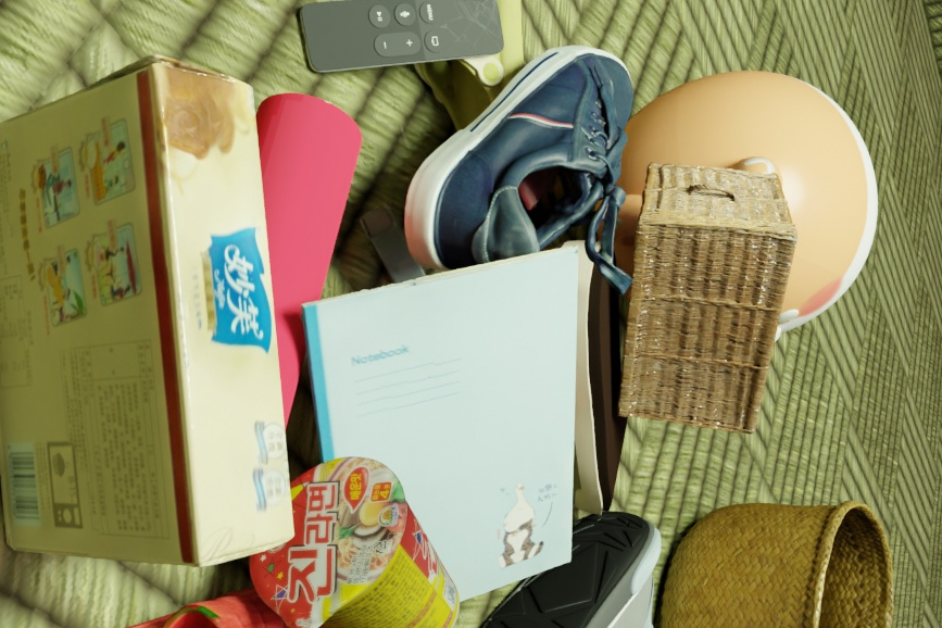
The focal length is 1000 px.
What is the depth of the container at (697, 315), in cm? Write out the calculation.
Edges: (724, 168), (692, 426)
Physical size ≈ 20.9 cm
Size in pixels = sqrt((724 - 692)^2 + (426 - 168)^2) = 260 px
Distance = focal length * physical size / size in pixels = 1000 * 20.9 / 260 = 80.4 cm
